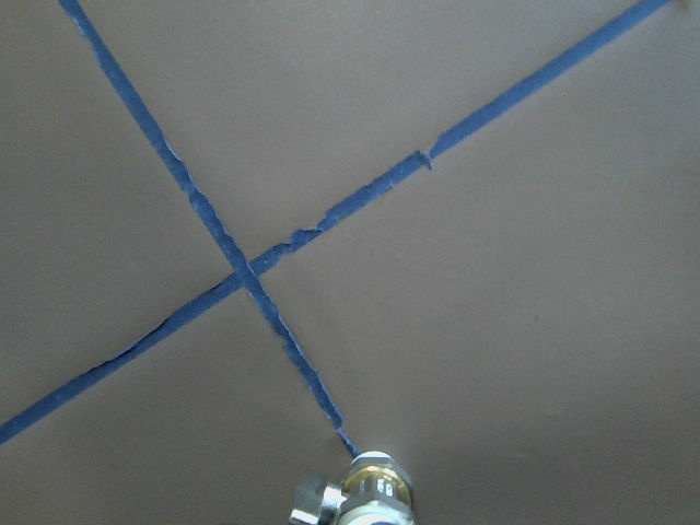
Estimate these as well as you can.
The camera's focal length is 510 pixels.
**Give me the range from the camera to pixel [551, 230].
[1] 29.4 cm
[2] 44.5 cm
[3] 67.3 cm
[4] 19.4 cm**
[1]

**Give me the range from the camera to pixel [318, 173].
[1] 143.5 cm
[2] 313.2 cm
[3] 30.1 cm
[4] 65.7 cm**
[3]

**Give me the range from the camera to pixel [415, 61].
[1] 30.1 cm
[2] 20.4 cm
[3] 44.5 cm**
[1]

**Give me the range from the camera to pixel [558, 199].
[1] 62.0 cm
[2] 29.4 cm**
[2]

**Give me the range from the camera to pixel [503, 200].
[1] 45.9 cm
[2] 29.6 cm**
[2]

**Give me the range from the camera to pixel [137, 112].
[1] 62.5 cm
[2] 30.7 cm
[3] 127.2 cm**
[2]

